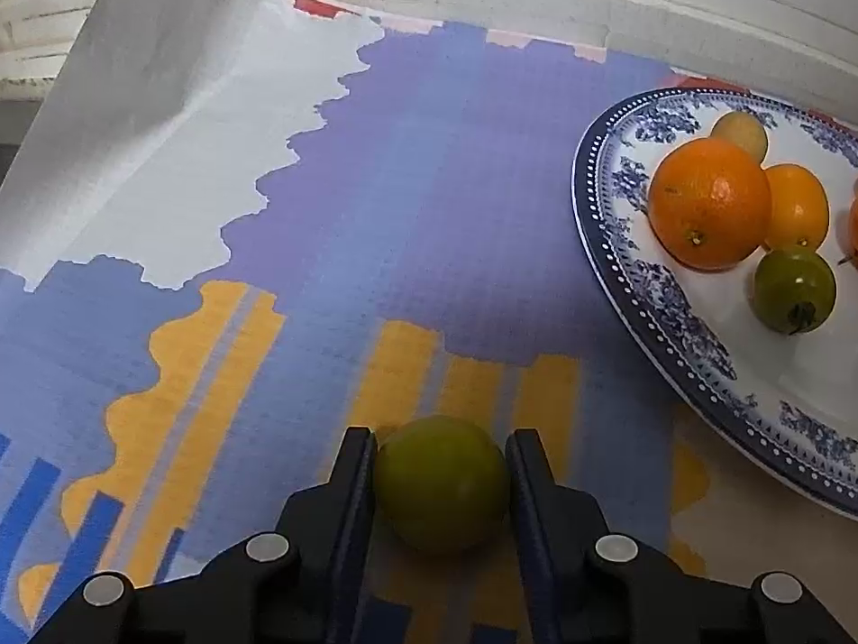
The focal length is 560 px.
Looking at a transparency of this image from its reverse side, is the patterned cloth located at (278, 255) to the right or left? Right.
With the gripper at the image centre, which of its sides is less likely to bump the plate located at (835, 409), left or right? Left.
